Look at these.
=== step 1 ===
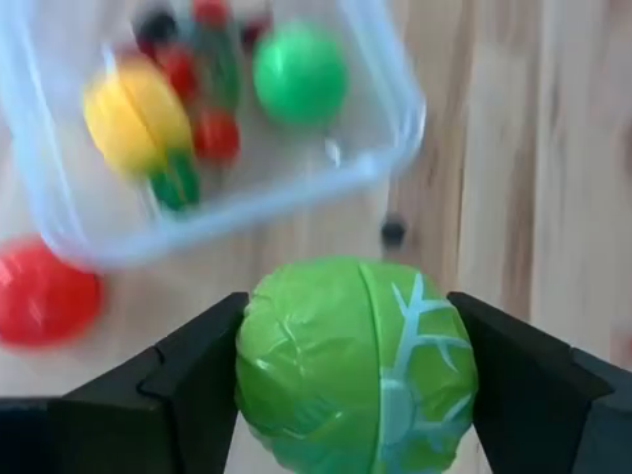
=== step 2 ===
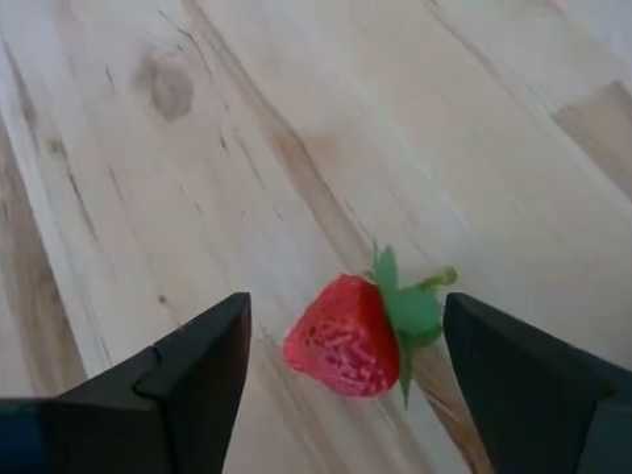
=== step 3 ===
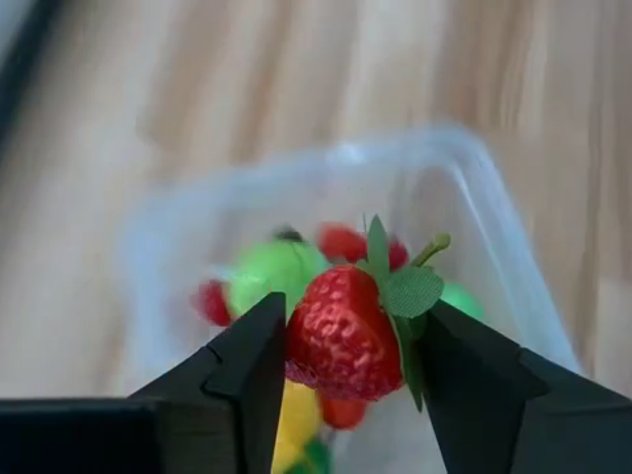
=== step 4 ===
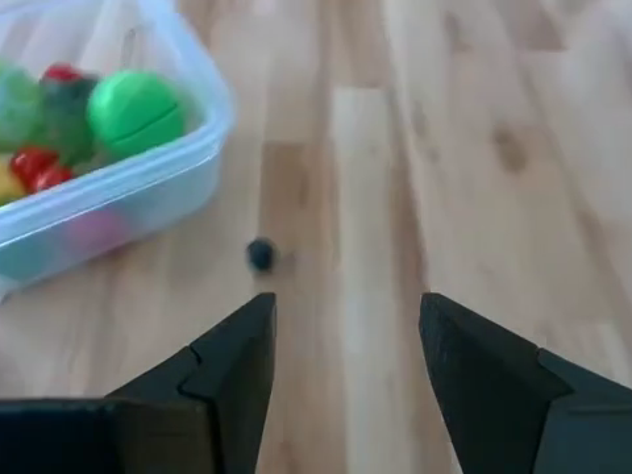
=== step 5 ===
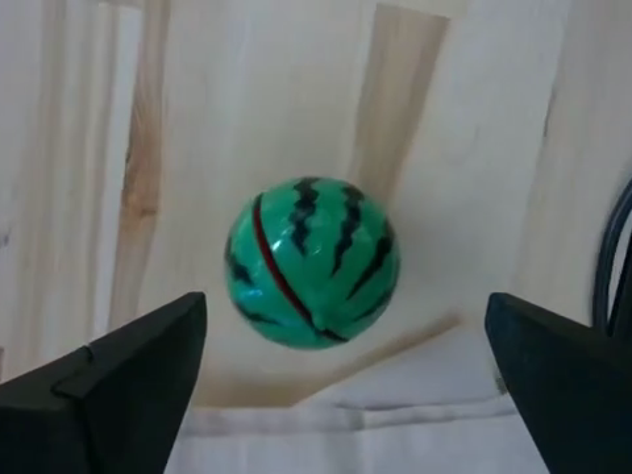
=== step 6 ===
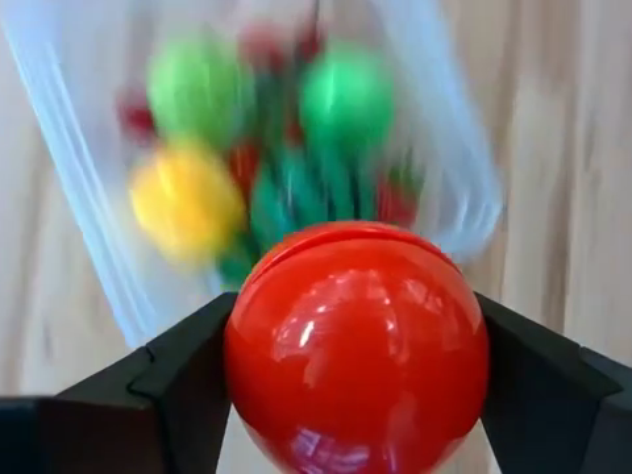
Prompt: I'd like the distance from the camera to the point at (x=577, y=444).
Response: 6.3 cm

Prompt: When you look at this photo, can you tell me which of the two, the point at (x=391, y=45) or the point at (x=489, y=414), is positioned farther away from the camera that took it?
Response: The point at (x=391, y=45)

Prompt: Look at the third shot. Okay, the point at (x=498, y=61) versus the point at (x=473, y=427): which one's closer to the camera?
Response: The point at (x=473, y=427)

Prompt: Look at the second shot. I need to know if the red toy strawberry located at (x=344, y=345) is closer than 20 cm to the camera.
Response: Yes

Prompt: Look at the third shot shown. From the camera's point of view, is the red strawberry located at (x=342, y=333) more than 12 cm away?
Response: No

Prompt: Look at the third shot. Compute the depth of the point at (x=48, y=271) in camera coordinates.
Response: 23.4 cm

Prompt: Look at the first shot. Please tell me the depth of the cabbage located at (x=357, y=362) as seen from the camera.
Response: 7.6 cm

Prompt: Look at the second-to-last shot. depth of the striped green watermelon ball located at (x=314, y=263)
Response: 12.8 cm

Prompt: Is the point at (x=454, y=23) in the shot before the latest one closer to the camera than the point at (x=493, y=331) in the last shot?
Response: No

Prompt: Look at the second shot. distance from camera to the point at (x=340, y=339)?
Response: 11.0 cm

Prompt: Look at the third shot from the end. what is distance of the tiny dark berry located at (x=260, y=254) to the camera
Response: 21.2 cm

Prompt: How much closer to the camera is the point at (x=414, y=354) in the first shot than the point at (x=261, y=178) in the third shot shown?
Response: 18.4 cm

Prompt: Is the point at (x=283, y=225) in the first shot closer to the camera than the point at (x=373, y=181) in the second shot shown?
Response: No

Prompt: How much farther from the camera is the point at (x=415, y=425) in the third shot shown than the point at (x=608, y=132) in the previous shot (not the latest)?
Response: 4.2 cm

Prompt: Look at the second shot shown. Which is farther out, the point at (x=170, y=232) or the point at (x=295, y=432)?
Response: The point at (x=170, y=232)

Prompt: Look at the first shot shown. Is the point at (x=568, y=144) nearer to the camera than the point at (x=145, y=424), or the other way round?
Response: The point at (x=145, y=424)

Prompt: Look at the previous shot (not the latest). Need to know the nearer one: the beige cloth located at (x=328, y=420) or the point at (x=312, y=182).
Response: The point at (x=312, y=182)

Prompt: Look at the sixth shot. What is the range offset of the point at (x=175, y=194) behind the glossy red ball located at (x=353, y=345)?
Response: 12.0 cm

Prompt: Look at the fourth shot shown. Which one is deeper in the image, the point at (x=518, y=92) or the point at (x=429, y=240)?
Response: The point at (x=518, y=92)

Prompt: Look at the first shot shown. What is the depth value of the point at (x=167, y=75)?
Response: 21.4 cm

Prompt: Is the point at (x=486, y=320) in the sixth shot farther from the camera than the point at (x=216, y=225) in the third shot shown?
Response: No

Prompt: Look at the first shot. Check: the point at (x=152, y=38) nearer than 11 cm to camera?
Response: No

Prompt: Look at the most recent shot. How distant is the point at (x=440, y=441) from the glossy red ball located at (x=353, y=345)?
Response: 2.4 cm

